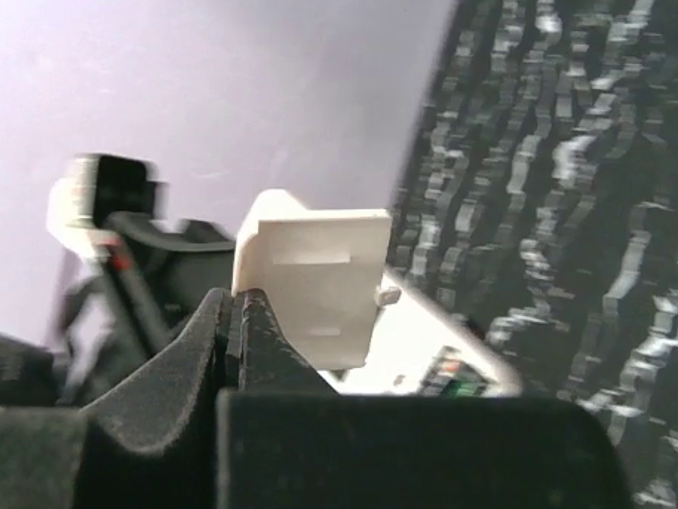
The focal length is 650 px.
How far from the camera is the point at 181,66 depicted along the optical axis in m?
0.661

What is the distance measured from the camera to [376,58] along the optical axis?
0.735 m

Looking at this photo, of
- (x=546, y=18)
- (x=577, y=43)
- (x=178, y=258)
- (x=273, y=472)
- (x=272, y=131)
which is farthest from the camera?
(x=272, y=131)

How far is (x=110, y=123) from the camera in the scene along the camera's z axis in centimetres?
65.1

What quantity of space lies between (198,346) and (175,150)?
24.17 inches

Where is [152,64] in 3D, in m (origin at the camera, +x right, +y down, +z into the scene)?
(-0.196, -0.199, 0.650)

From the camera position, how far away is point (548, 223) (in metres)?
0.531

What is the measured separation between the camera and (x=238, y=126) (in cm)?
70.0

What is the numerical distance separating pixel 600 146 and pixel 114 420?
0.490m

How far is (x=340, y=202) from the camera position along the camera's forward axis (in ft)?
2.518

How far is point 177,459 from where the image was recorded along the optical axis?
4.6 cm

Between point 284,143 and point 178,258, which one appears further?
point 284,143

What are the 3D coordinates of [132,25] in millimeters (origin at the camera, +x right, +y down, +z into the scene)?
(-212, -235, 633)

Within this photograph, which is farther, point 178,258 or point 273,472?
point 178,258

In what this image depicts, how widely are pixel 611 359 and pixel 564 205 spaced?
0.128 m

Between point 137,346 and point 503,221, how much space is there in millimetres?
383

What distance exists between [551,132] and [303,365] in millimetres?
502

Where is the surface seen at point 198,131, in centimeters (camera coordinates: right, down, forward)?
(-15.5, -13.4, 68.6)

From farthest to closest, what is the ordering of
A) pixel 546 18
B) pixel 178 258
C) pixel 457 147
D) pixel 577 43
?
pixel 457 147 → pixel 546 18 → pixel 577 43 → pixel 178 258

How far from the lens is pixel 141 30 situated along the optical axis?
2.091ft

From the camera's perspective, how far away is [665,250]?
1.415 feet

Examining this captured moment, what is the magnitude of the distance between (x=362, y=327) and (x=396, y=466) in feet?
0.419

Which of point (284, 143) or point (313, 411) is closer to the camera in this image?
point (313, 411)
